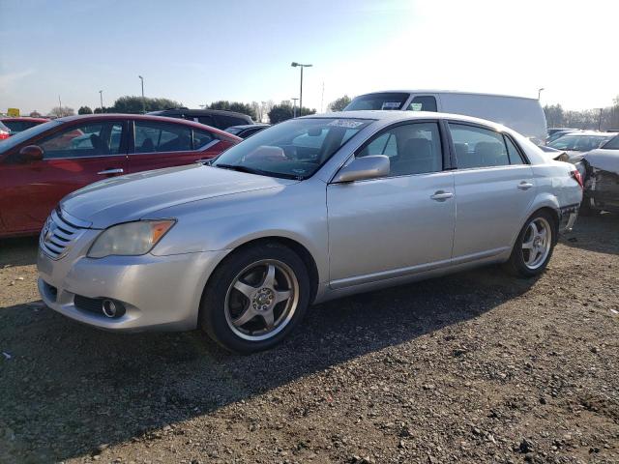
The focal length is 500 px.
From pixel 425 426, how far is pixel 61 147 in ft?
16.1

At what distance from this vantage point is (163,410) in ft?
8.70

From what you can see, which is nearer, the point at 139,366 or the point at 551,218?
the point at 139,366

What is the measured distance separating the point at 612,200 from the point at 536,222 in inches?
148

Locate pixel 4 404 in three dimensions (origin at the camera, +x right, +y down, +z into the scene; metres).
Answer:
(-1.61, 0.91, 2.64)

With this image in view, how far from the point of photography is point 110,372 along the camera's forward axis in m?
2.99

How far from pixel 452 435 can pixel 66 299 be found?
233cm

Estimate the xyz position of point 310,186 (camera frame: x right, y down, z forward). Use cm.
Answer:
(1, -31, 340)

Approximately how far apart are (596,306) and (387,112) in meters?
2.48

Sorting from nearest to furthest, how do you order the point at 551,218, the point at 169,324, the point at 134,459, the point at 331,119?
the point at 134,459 → the point at 169,324 → the point at 331,119 → the point at 551,218

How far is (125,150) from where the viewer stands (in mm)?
5875

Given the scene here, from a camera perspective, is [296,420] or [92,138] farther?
[92,138]

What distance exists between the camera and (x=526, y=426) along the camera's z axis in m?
2.60

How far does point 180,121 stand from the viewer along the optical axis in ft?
20.9

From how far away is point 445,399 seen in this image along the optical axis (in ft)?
9.25

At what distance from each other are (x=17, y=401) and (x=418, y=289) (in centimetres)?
324

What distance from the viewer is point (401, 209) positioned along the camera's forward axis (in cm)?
376

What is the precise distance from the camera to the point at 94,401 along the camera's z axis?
2693 mm

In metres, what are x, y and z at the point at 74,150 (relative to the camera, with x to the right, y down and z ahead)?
(-2.64, -0.92, 5.62)

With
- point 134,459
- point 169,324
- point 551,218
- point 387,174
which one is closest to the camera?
point 134,459

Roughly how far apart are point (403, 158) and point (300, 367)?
6.05ft

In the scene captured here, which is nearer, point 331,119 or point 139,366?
point 139,366

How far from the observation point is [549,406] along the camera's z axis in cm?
280
